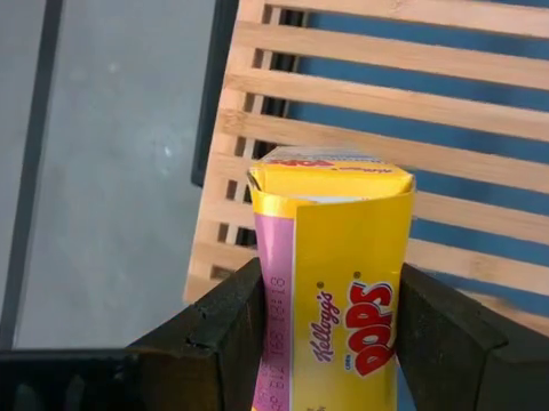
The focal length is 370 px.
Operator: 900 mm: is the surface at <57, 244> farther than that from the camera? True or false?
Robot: True
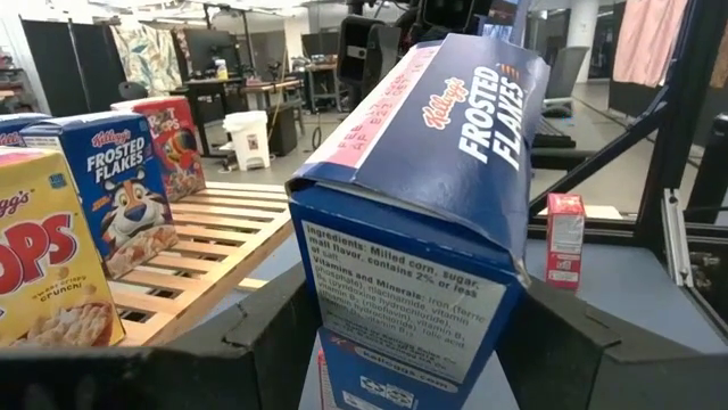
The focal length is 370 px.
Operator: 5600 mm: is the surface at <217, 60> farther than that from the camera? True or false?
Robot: False
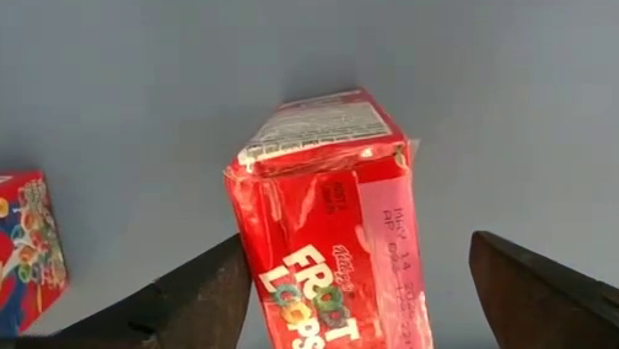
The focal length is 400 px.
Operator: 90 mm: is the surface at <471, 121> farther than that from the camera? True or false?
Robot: True
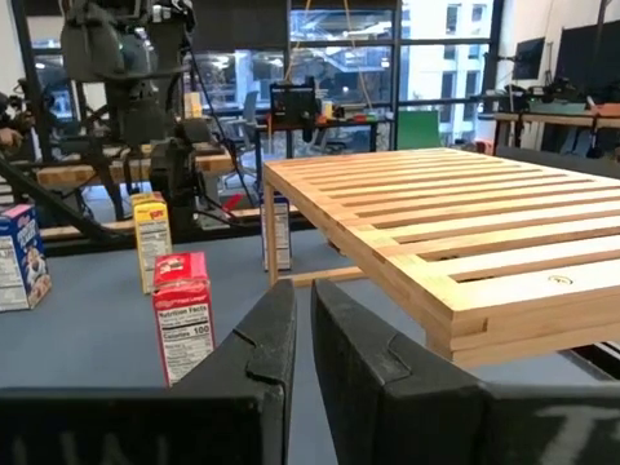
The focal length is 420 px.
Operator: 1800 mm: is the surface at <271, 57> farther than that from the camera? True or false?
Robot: True
